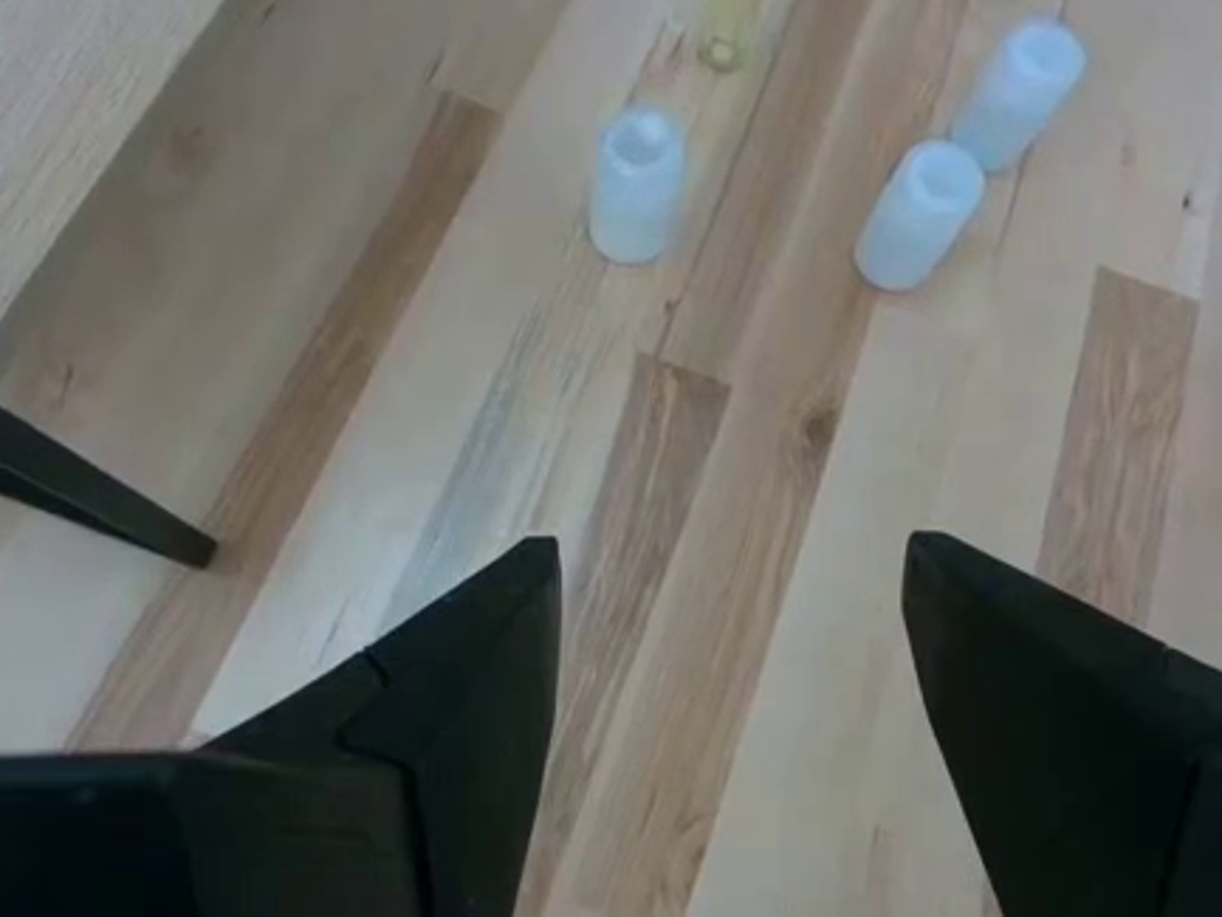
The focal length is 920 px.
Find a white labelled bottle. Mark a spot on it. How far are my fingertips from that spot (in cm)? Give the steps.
Where the fingertips would meet: pixel (734, 580), depth ≈ 11.0 cm
White labelled bottle: pixel (932, 196), depth ≈ 33.1 cm
Forward = object depth − fingertip depth = 33.1 − 11.0 = 22.1 cm
Right of the fingertips ≈ 9.3 cm
Down from the fingertips ≈ -10.0 cm
Distance = √(forward² + right² + down²) = √(22.1² + 9.3² + (-10.0)²) = 26.0 cm
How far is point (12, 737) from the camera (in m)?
0.295
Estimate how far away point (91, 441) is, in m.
0.331
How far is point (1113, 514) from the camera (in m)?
0.358
